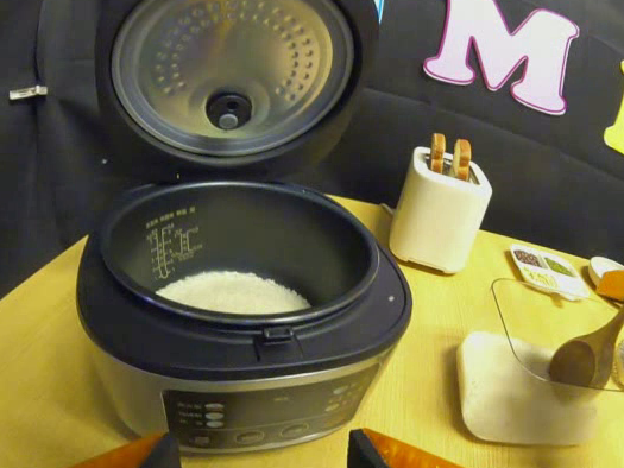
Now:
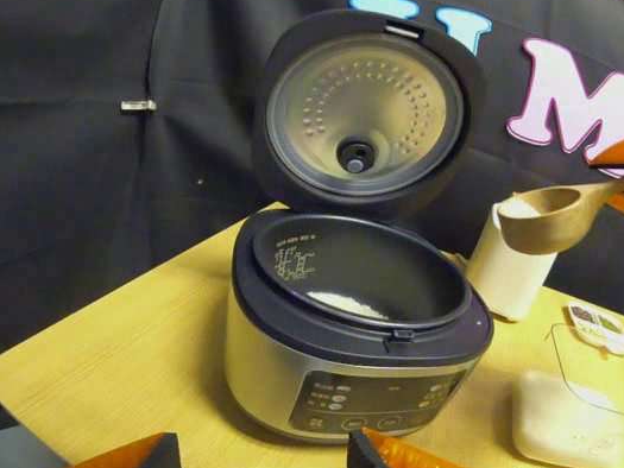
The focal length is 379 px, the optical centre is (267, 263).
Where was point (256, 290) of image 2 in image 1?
[102, 301]
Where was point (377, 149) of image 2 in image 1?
[254, 99]
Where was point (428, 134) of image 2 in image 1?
[314, 76]
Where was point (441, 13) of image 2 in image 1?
out of view
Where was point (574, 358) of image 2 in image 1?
[523, 312]
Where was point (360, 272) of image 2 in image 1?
[256, 242]
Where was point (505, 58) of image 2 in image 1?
out of view
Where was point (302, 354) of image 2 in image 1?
[153, 374]
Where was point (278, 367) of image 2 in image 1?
[138, 387]
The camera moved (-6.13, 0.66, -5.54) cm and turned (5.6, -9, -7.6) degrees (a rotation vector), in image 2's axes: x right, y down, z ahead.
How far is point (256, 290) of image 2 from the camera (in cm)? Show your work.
Same point in image 1: (102, 301)
Lens distortion: too large to triangulate
Depth ≈ 28.1 cm
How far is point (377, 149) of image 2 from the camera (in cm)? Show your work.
Same point in image 1: (254, 99)
Lens distortion: too large to triangulate
Depth ≈ 37.9 cm
